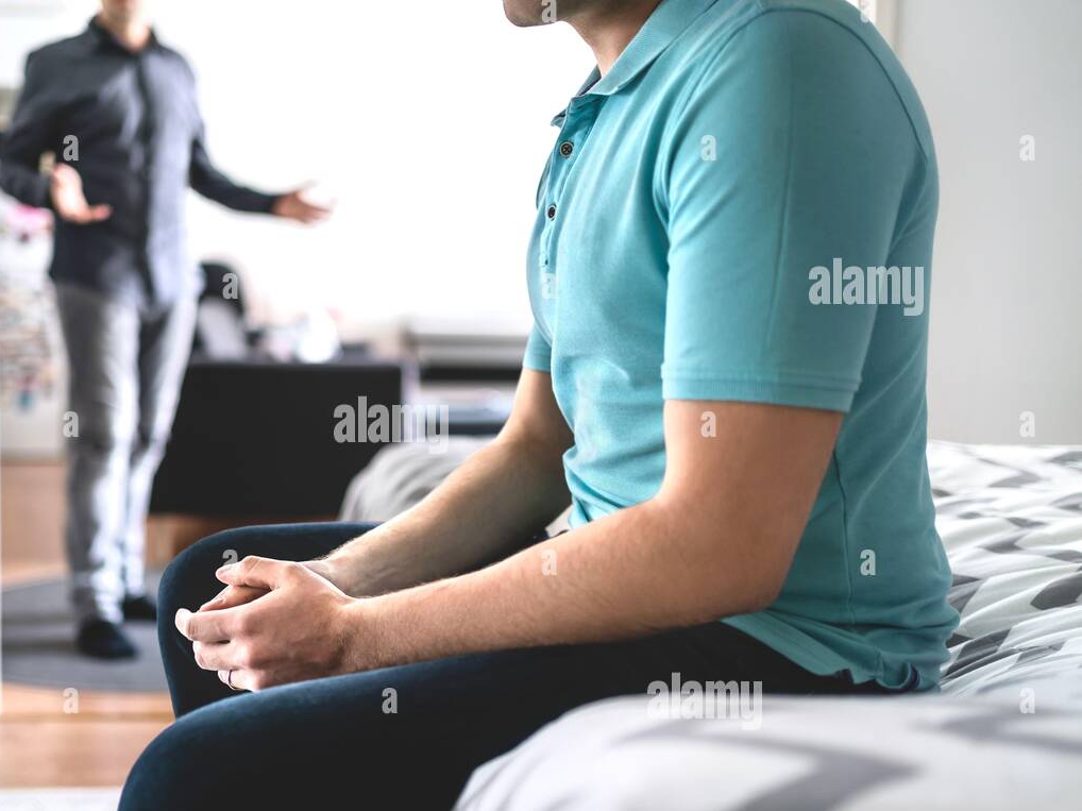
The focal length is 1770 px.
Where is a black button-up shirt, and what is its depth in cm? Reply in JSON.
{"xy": [116, 159], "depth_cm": 375.9}
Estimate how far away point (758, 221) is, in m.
1.413
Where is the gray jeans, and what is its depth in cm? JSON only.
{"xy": [116, 435], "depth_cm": 376.3}
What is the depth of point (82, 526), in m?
3.741
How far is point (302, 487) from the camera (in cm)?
467.0
